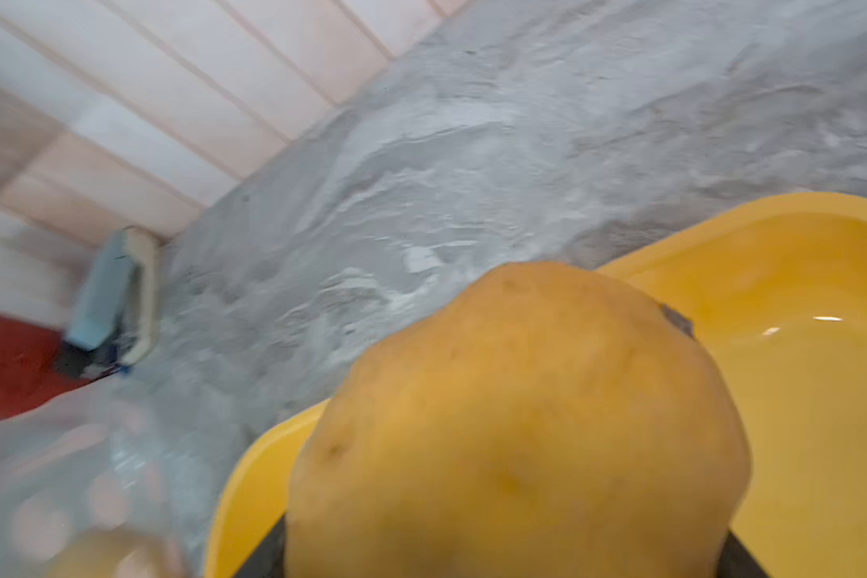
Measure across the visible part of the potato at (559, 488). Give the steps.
True size ≈ 6.5 cm
Opposite edges: (287, 488), (747, 488)
Apparent size = 747 - 287 = 460 px
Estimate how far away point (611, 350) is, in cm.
7.2
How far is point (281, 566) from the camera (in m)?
0.079
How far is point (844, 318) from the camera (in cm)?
22.1
